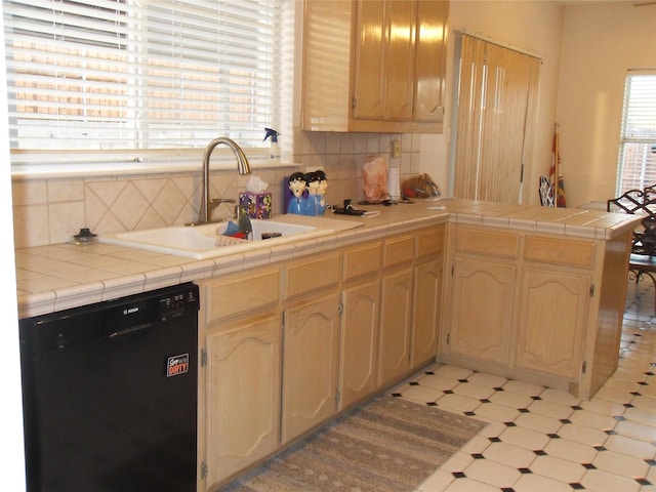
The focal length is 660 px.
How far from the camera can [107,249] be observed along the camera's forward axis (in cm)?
225

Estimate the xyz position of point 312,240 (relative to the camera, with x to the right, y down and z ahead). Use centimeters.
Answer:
(-6, -2, 256)

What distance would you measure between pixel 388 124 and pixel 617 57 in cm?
447

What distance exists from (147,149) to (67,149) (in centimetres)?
38

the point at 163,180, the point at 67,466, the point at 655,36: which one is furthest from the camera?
the point at 655,36

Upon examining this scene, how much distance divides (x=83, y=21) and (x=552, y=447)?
2568 millimetres

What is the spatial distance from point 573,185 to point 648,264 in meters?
2.78

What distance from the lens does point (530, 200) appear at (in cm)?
661

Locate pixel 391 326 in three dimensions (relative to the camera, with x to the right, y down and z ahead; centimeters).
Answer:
(31, 40, 322)

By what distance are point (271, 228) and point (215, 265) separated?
2.76 feet

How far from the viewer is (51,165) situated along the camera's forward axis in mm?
2373

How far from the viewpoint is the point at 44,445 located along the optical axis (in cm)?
167

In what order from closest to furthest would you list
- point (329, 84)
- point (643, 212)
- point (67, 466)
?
1. point (67, 466)
2. point (329, 84)
3. point (643, 212)

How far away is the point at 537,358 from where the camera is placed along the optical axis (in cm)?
346

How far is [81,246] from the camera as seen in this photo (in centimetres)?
229

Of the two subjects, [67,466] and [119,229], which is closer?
[67,466]

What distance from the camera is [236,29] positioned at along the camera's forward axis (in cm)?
309

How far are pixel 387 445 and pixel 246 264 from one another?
3.60ft

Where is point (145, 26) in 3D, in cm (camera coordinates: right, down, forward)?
(-74, -89, 264)

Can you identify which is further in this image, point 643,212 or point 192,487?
point 643,212

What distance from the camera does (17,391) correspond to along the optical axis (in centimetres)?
73

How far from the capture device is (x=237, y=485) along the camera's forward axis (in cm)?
246

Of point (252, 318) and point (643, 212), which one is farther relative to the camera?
point (643, 212)
